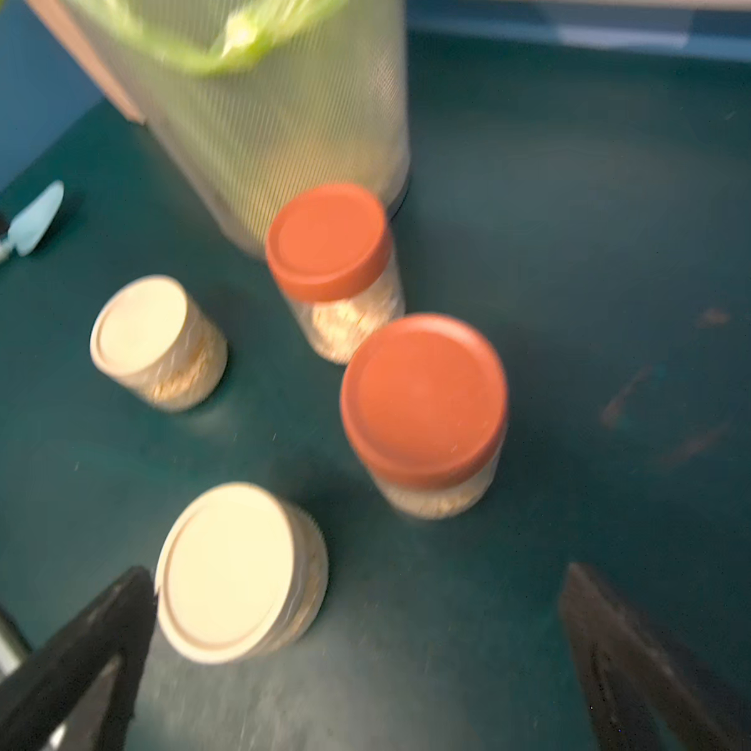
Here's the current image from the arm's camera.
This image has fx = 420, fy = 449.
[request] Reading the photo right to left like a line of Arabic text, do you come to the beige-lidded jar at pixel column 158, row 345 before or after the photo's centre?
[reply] after
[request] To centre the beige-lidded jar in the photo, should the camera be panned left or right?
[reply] left
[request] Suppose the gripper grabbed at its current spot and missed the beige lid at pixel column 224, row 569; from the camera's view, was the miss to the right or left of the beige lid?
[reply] right
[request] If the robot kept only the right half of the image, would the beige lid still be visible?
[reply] no
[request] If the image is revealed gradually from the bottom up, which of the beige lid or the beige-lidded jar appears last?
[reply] the beige-lidded jar
